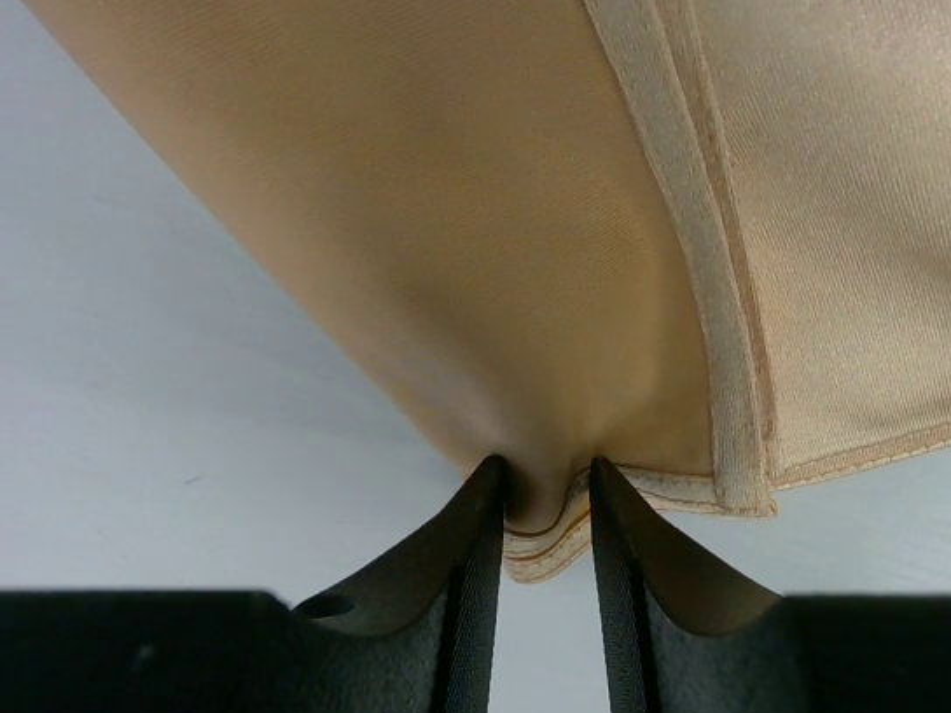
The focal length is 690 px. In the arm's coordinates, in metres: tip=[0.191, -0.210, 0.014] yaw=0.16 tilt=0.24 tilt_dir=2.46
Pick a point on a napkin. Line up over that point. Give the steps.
Napkin: at (437, 196)
Going straight down, the gripper lands at: (545, 475)
Offset right in the picture ≈ -0.017 m
Offset up in the picture ≈ 0.063 m
Picture right, in the arm's axes = (cos(yaw), sin(yaw)) = (cos(0.16), sin(0.16)) = (0.987, 0.159)
Picture up, in the arm's axes = (-sin(yaw), cos(yaw)) = (-0.159, 0.987)
Move = offset right × picture right + offset up × picture up = -0.017 × (0.987, 0.159) + 0.063 × (-0.159, 0.987) = (-0.027, 0.059) m
Goal = tip + move = (0.191, -0.210) + (-0.027, 0.059) = (0.164, -0.151) m
Length of the move = √((-0.027)² + 0.059²) = 0.065 m
Lined up before moving (within 0.02 m)? 0.065 ≥ 0.02, so no
